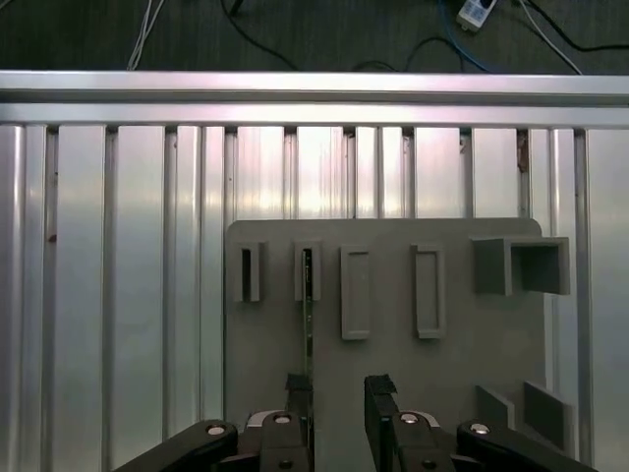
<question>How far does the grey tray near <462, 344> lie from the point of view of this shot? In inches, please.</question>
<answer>9.9</answer>
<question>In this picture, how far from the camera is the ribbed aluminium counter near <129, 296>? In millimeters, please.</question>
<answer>255</answer>
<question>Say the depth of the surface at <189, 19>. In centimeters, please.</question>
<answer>110.2</answer>
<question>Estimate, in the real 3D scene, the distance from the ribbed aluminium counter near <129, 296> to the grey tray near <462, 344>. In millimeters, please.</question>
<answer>219</answer>
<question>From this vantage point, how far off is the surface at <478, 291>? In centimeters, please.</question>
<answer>25.0</answer>
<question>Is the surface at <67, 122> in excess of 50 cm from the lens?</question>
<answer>No.</answer>
